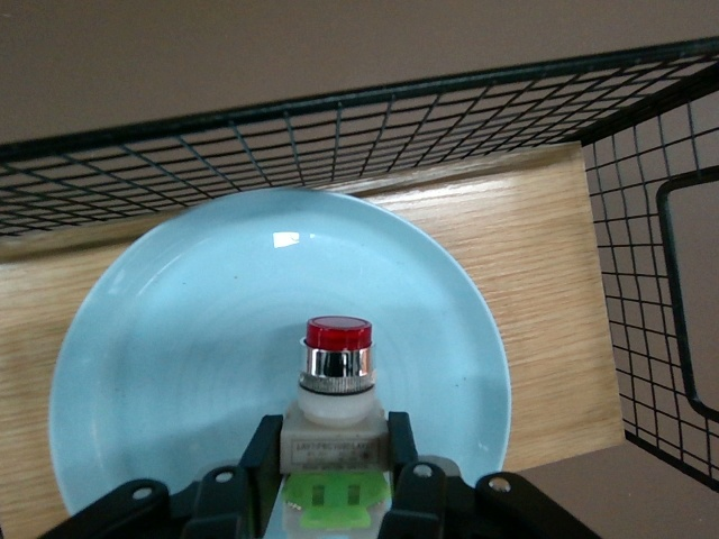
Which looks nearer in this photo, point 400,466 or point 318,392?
point 400,466

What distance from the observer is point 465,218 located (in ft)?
0.658

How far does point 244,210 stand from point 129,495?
107 mm

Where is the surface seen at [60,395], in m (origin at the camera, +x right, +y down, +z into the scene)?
(-0.116, 0.046, 0.165)

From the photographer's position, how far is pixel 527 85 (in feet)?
0.379

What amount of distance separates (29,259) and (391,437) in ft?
0.540

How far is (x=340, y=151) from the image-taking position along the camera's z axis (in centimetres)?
14.7

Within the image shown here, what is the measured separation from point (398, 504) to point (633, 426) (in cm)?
18.0

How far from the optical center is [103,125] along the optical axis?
1.083 feet

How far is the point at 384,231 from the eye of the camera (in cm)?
18.6

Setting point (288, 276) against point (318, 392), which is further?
point (288, 276)

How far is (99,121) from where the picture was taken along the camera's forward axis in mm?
330

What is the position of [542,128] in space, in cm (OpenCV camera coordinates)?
(7.3, -6.0, 17.8)

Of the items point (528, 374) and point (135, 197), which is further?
point (528, 374)

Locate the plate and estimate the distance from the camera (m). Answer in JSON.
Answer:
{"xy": [167, 337], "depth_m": 0.185}

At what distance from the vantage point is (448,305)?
19.4 centimetres

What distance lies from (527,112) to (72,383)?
0.194 m

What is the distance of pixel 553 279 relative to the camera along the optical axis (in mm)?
208
